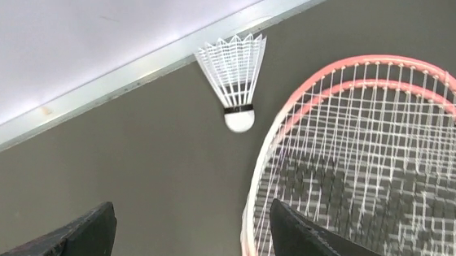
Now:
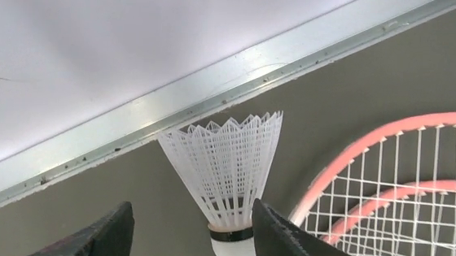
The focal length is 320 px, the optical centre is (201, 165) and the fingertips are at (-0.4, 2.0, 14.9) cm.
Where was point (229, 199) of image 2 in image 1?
[235, 86]
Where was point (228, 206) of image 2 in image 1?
[235, 90]
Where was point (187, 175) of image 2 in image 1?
[211, 73]
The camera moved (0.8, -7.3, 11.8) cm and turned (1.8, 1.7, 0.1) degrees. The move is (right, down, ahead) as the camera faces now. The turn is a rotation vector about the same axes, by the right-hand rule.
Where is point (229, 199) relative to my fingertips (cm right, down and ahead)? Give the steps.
Match in image 1: (235, 86)
Lens distortion: small
With the camera's turn undone = (235, 86) rotated by (-1.8, -1.7, -0.1) degrees = (225, 97)
Parallax in y = 97 − 199 = -102 px
Pixels from centre = 97 − 165 = -68 px
Depth = (focal length × move down − pixels from centre × move ahead) ÷ parallax = (320 × (-7.3) − (-68) × 11.8) ÷ (-102) = (-2336 − (-802.4)) ÷ (-102) = -1533.6 ÷ (-102) = 15.0 cm
Right of the camera = (x − centre x) × depth ÷ focal length = (229 − 201) × 15.0 ÷ 320 = 1.3 cm
Down from the camera = (y − centre y) × depth ÷ focal length = (199 − 165) × 15.0 ÷ 320 = 1.6 cm
Offset = (right, down, depth) − fingertips = (1.3, 1.6, 15.0) − (-0.4, 2.0, 14.9) = (1.7, -0.4, 0.1) cm
Between the fingers? yes
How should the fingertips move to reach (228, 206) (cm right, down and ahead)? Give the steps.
Match in image 1: (235, 90)
Lens distortion: small
With the camera's turn undone = (235, 90) rotated by (-1.8, -1.7, -0.1) degrees = (225, 101)
Parallax in y = 101 − 206 = -105 px
Pixels from centre = 101 − 165 = -64 px
Depth = (focal length × move down − pixels from centre × move ahead) ÷ parallax = (320 × (-7.3) − (-64) × 11.8) ÷ (-105) = (-2336 − (-755.2)) ÷ (-105) = -1580.8 ÷ (-105) = 15.1 cm
Right of the camera = (x − centre x) × depth ÷ focal length = (228 − 201) × 15.1 ÷ 320 = 1.3 cm
Down from the camera = (y − centre y) × depth ÷ focal length = (206 − 165) × 15.1 ÷ 320 = 1.9 cm
Offset = (right, down, depth) − fingertips = (1.3, 1.9, 15.1) − (-0.4, 2.0, 14.9) = (1.7, -0.1, 0.2) cm
Between the fingers? yes
